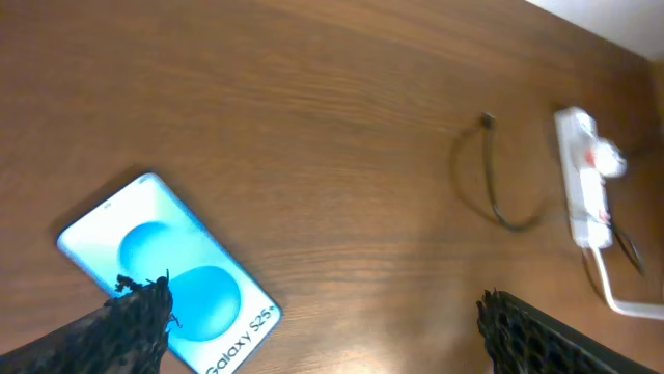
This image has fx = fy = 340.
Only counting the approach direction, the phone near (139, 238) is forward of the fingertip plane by 5.1 in.
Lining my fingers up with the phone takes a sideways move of 5.5 in to the left.
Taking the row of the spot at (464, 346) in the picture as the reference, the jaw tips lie above it.
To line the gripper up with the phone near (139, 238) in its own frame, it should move 5.5 in to the left and 2.6 in down.
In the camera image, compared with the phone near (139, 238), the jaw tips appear lower.
